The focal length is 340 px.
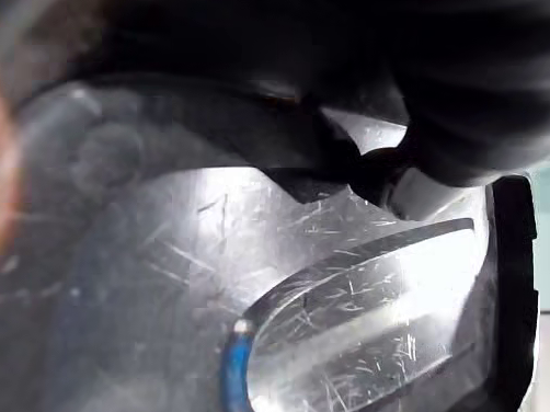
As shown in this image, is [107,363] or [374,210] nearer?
[107,363]

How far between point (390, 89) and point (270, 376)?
0.080m

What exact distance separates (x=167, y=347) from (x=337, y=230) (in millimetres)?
57

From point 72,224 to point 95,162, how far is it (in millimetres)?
12

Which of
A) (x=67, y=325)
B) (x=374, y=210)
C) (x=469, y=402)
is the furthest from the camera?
(x=469, y=402)

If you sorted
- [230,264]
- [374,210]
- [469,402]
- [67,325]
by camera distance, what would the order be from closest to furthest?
[67,325] → [230,264] → [374,210] → [469,402]

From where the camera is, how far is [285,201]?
0.300ft

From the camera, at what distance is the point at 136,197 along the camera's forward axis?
7.0cm

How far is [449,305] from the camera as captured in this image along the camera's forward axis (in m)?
0.139

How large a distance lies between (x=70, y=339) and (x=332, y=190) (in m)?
0.072

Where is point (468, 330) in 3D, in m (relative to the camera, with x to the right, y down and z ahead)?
(0.086, 0.055, 0.146)

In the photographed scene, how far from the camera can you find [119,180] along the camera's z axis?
68mm

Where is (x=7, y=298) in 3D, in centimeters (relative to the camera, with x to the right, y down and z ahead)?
(-4.3, 1.5, 5.5)

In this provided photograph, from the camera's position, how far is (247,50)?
7.2 centimetres

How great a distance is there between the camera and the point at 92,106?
0.216 ft

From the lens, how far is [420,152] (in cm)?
6.7

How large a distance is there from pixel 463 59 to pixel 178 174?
0.180 ft

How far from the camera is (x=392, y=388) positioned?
4.58 inches

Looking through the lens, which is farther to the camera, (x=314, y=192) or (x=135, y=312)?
(x=314, y=192)

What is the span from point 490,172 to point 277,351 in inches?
2.53

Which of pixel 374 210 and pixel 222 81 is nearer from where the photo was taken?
pixel 222 81

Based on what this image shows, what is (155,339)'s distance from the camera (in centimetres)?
7.0

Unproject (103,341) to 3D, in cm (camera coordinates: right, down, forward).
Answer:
(-3.3, 2.6, 6.4)
